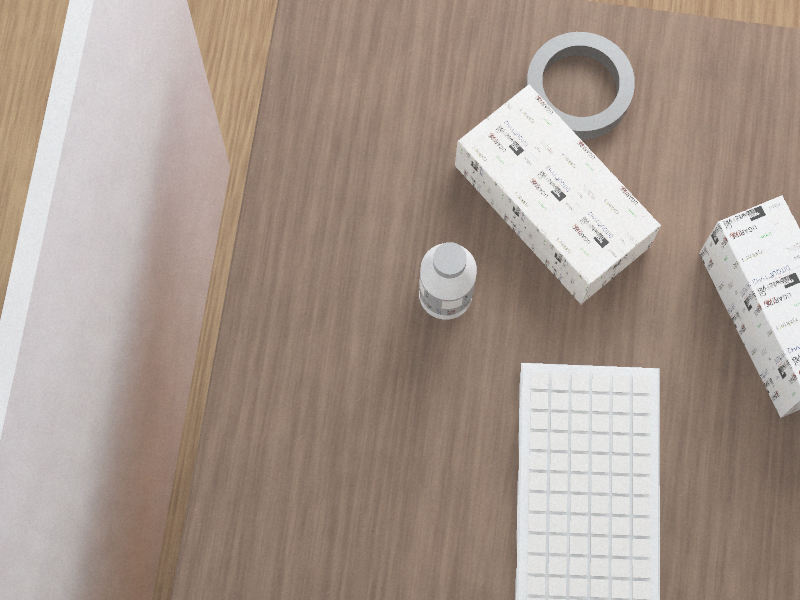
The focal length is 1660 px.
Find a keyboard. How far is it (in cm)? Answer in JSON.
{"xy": [588, 483], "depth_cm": 152.6}
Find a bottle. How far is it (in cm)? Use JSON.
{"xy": [447, 280], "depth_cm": 149.3}
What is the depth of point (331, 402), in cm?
156.0
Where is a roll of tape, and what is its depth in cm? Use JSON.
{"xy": [602, 55], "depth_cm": 164.1}
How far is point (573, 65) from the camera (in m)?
1.657
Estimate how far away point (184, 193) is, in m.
1.993
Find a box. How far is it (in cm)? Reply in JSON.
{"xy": [555, 194], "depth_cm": 154.8}
